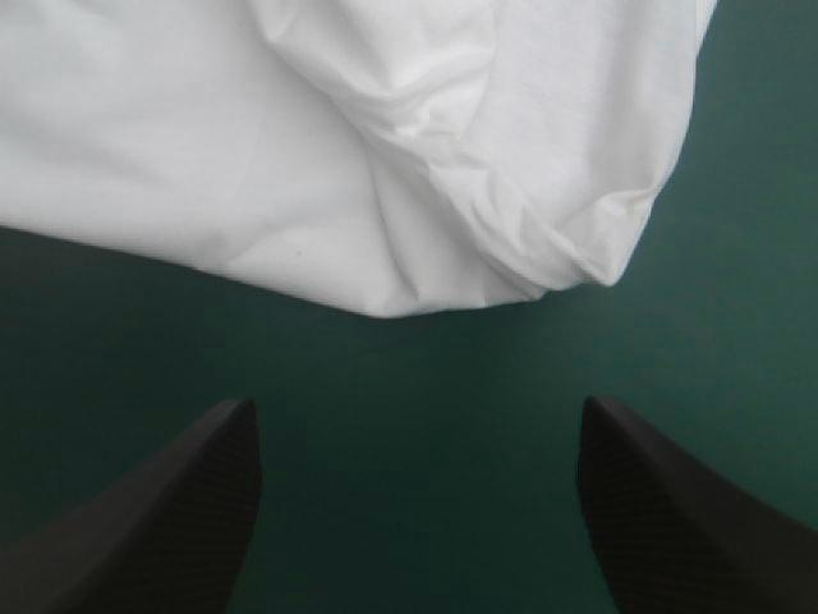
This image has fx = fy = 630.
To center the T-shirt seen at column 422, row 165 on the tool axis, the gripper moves 0.4 cm right and 3.1 cm up.
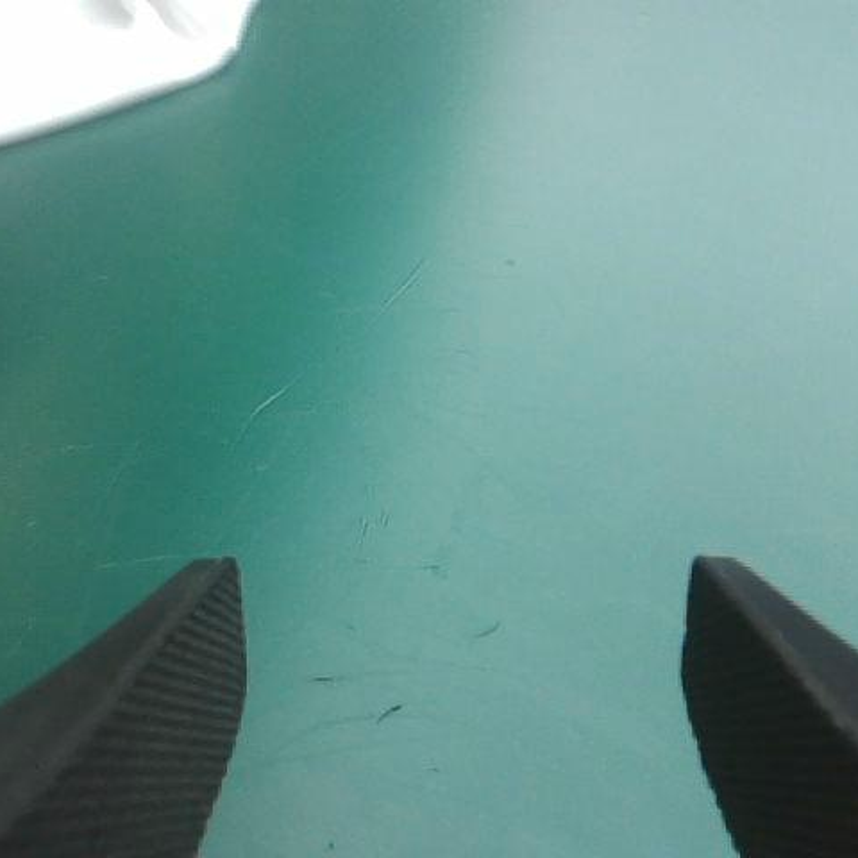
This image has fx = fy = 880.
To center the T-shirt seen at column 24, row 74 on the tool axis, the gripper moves 19.0 cm left and 6.4 cm up.
